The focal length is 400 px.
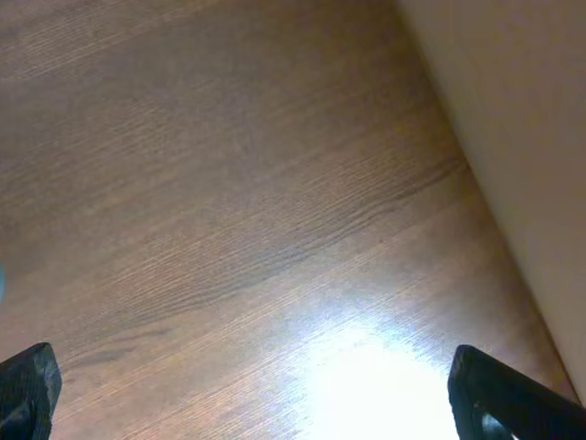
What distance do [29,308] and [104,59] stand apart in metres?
0.248

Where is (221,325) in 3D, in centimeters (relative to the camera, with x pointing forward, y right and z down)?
(38.9, -7.1, 10.5)

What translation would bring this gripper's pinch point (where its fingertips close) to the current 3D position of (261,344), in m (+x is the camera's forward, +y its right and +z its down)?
(0.304, -0.023, 0.091)

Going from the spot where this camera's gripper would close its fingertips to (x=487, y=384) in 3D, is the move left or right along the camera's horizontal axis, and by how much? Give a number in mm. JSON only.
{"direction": "right", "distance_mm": 48}

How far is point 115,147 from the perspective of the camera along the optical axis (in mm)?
369

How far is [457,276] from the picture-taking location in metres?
0.458

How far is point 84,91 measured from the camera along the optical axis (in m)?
0.363

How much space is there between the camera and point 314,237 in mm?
416

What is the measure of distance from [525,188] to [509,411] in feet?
1.304

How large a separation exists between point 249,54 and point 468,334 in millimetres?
386

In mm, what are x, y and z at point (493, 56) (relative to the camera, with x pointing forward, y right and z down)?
(382, 184, -151)

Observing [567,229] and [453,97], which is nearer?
[567,229]

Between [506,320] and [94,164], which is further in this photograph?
[506,320]

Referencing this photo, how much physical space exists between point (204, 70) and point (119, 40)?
0.087 metres

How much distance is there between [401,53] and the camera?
1.473ft

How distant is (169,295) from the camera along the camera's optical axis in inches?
14.83

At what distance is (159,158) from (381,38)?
0.275 metres

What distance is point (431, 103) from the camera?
0.456 meters

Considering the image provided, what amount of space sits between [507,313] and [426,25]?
0.332 metres

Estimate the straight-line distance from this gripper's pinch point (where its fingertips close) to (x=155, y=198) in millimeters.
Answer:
313

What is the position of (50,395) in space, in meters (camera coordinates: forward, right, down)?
(0.087, -0.056, 0.041)

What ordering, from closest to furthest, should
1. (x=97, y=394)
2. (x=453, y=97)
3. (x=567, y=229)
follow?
1. (x=97, y=394)
2. (x=567, y=229)
3. (x=453, y=97)

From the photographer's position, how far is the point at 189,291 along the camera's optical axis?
1.252 feet

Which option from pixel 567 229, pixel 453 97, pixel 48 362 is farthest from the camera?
pixel 453 97

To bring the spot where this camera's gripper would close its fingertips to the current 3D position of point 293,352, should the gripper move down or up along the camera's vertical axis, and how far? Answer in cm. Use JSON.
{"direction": "down", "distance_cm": 10.1}

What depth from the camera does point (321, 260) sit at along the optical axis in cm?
41.8

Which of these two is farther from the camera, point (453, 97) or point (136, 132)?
point (453, 97)
